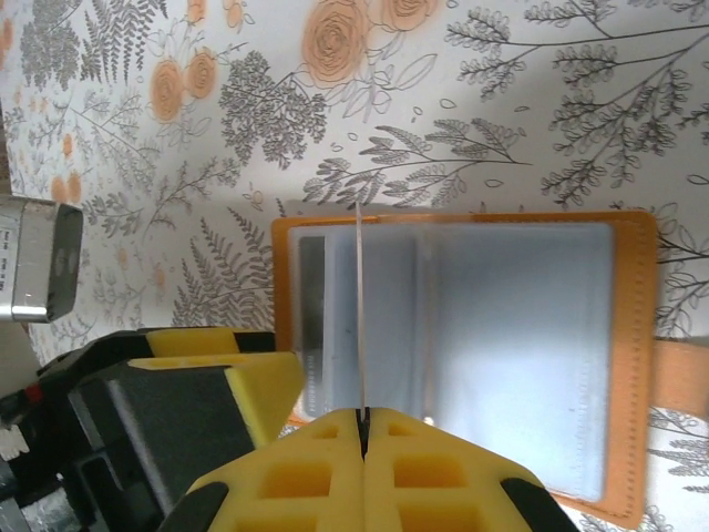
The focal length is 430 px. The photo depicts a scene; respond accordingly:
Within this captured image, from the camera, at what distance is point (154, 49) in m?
0.291

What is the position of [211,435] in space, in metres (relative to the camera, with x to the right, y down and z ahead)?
(-0.048, 0.055, 0.140)

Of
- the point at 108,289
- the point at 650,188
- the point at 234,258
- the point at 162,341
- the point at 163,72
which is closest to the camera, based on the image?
the point at 650,188

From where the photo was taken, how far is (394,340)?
16.8 cm

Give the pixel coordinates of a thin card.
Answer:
(359, 311)

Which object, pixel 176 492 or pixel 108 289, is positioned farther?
pixel 108 289

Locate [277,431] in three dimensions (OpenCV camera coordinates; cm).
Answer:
(-2.9, 5.9, 15.4)

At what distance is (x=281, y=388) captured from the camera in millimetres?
162

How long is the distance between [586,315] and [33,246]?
18.6cm

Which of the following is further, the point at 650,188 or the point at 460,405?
the point at 460,405

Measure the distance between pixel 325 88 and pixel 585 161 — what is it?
0.122 meters

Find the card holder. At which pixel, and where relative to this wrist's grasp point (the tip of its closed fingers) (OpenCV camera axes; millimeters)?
(632, 333), offset (86, -14, 43)

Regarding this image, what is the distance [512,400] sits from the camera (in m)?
0.150

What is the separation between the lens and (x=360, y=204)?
0.200 meters

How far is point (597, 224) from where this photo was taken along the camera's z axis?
0.139m

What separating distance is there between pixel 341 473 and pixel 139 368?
103mm

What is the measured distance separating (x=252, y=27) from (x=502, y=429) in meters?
0.230

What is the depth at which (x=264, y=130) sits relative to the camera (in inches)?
9.21

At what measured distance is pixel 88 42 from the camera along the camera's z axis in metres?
0.350
